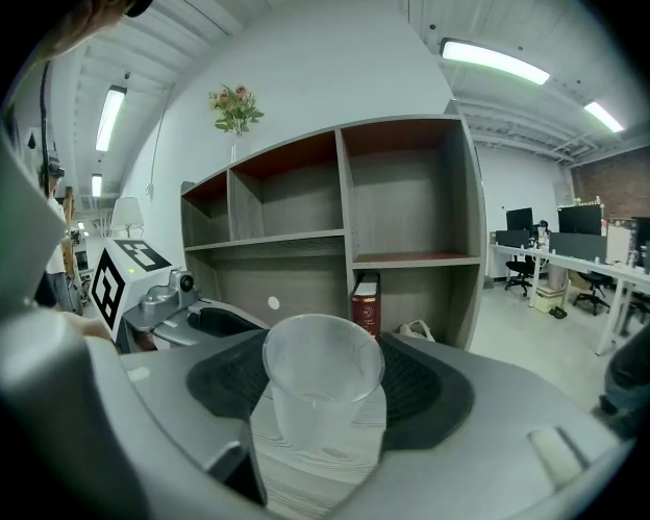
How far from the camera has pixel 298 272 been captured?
0.486 metres

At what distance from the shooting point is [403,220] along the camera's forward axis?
0.371 m

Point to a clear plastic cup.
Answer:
(324, 387)

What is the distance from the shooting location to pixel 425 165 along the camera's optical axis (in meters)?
0.327

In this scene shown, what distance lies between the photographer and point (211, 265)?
609 millimetres

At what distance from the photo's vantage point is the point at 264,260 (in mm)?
524

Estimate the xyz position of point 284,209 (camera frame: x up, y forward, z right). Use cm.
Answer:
(15.6, 47.0, -12.5)

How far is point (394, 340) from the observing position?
0.237 ft

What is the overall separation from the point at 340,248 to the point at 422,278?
0.237 metres

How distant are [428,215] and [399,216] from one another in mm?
76

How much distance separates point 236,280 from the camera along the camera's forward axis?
588 millimetres

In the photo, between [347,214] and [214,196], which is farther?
[214,196]

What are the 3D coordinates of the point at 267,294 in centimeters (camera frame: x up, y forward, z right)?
(-12.4, 54.5, -20.9)

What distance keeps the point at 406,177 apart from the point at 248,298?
0.672 meters

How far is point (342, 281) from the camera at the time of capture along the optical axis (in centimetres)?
44.4

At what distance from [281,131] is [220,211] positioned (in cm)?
38.5

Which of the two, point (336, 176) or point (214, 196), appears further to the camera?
point (214, 196)

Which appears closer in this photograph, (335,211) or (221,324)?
(221,324)
